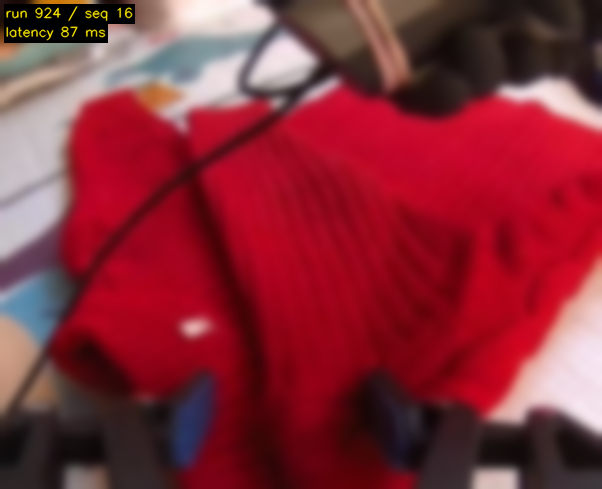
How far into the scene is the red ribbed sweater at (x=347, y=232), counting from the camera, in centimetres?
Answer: ~21.0 cm
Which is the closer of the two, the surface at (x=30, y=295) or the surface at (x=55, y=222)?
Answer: The surface at (x=30, y=295)
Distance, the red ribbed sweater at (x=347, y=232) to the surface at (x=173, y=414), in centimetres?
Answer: ~13.0 cm
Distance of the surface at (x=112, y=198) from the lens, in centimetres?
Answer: ~28.8 cm
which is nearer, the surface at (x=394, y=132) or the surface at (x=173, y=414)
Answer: The surface at (x=173, y=414)
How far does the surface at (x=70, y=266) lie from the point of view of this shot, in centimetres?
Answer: ~24.2 cm
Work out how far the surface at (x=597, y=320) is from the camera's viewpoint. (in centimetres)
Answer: ~19.0 cm
